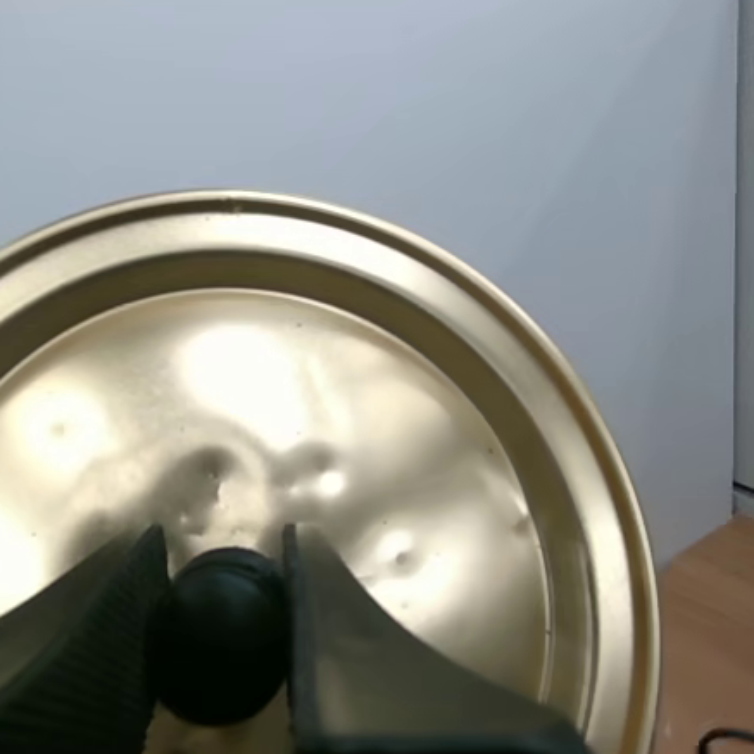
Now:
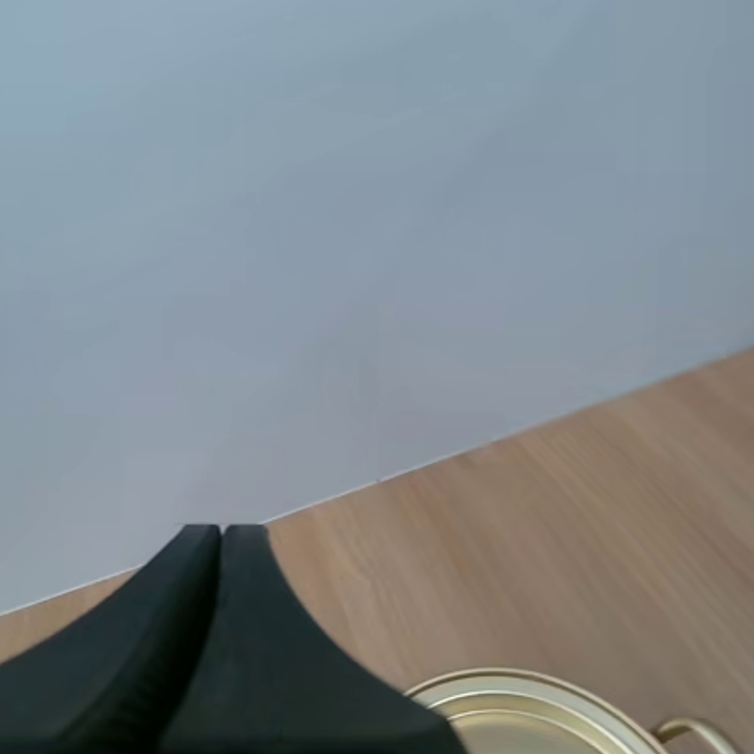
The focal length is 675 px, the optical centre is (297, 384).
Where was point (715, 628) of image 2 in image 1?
out of view
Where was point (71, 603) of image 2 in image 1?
out of view
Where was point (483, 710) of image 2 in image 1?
out of view
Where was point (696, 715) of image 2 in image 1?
out of view
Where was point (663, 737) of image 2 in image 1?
out of view
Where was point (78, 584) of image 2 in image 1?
out of view
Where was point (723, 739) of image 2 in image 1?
out of view
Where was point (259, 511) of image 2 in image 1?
out of view
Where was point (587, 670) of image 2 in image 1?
out of view
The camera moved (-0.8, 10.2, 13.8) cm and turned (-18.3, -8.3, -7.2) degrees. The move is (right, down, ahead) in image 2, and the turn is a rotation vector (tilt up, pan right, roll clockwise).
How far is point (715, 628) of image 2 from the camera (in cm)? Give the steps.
Same point in image 1: out of view, so can't triangulate
Depth by eye: about 40.7 cm
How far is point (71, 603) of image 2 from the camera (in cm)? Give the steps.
Same point in image 1: out of view, so can't triangulate
Depth by eye: about 52.5 cm
